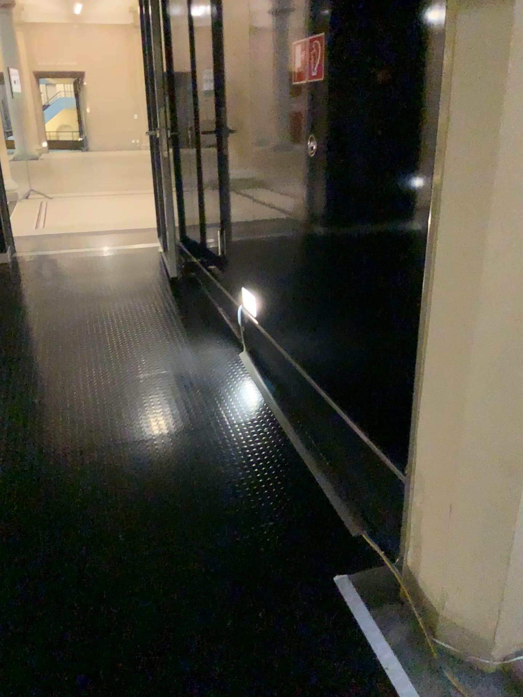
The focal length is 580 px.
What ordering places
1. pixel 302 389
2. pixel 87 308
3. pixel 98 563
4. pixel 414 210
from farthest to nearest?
1. pixel 87 308
2. pixel 302 389
3. pixel 98 563
4. pixel 414 210

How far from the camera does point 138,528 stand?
2082mm

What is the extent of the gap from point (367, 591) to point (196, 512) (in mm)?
674

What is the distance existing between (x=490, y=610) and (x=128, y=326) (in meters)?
2.77

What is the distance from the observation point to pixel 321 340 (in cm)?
235

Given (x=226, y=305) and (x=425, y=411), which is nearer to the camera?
(x=425, y=411)

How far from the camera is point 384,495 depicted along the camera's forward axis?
1999mm

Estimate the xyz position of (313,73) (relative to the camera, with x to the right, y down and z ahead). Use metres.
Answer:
(0.20, -0.99, 2.13)

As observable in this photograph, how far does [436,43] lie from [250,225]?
2.95m

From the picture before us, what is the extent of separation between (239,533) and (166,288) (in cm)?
280

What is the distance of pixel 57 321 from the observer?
392 cm

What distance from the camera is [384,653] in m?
1.64

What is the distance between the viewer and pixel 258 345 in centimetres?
329

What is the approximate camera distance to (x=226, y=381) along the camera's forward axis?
3.09 metres

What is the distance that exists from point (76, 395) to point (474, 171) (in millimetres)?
2266

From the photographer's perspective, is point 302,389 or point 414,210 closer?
point 414,210

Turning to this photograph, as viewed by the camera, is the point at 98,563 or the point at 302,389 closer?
the point at 98,563

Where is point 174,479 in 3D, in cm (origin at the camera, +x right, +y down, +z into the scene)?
(-35, 56, 234)

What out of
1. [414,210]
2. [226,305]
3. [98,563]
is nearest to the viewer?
[414,210]

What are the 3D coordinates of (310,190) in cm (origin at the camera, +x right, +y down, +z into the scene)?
(20, -60, 232)

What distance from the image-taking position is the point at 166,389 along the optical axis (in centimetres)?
301

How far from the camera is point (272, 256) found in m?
2.73

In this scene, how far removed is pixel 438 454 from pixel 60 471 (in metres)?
1.54
